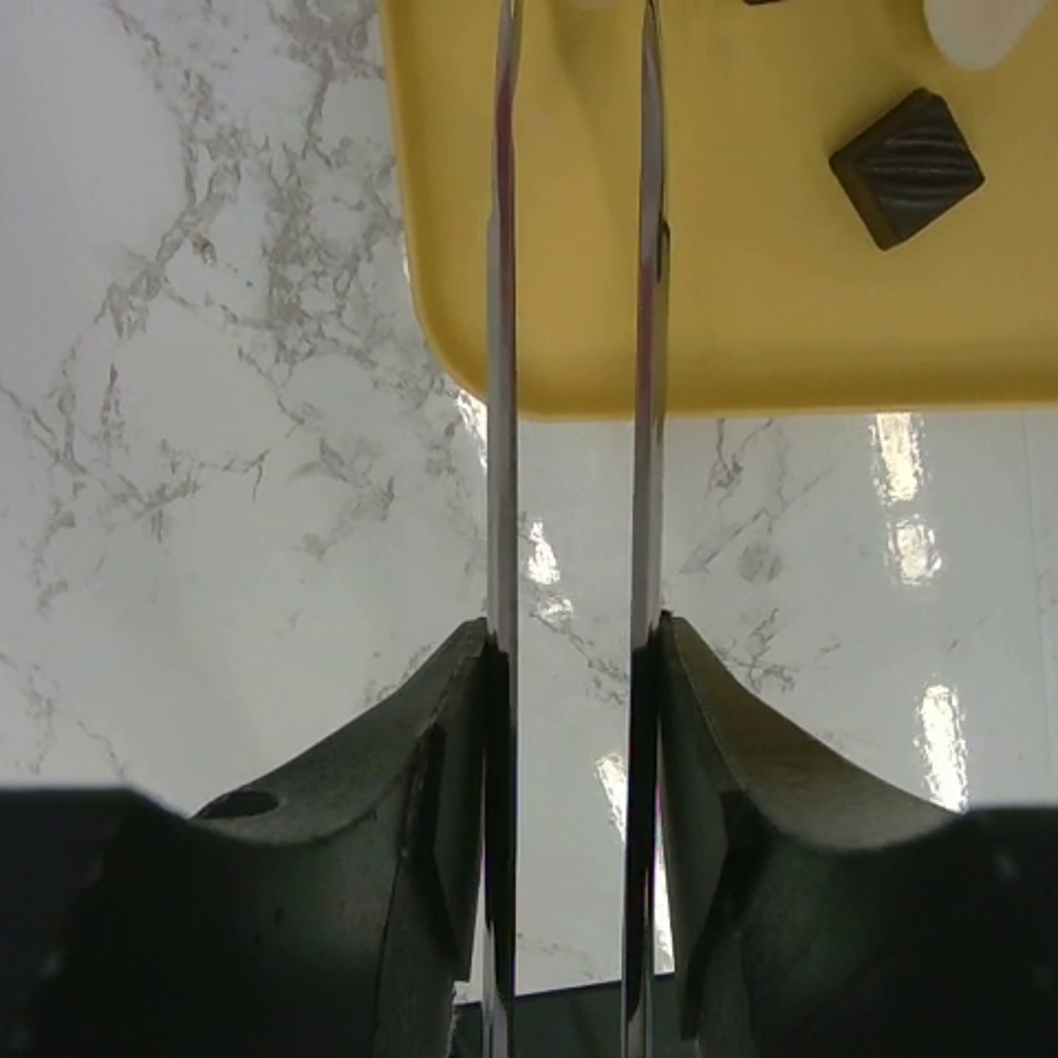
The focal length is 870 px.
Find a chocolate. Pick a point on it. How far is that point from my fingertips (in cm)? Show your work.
Where the fingertips would meet: at (571, 640), depth ≈ 14.9 cm
Chocolate: at (909, 166), depth ≈ 19.8 cm
Forward = object depth - fingertip depth = 19.8 - 14.9 = 4.9 cm
Right of the fingertips ≈ 7.7 cm
Down from the fingertips ≈ -10.3 cm
Total distance = √(forward² + right² + down²) = √(4.9² + 7.7² + (-10.3)²) = 13.8 cm
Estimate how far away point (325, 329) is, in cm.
23.5
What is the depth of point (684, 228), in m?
0.216
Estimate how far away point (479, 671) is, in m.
0.120
